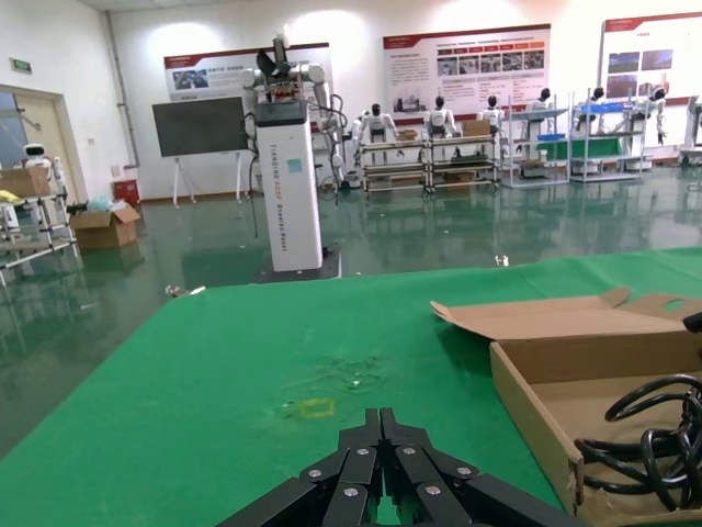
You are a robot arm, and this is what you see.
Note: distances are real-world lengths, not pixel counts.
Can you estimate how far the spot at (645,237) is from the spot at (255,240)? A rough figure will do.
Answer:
~12 ft
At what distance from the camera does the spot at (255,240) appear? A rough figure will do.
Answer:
~15 ft
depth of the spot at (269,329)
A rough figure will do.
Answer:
~2 ft
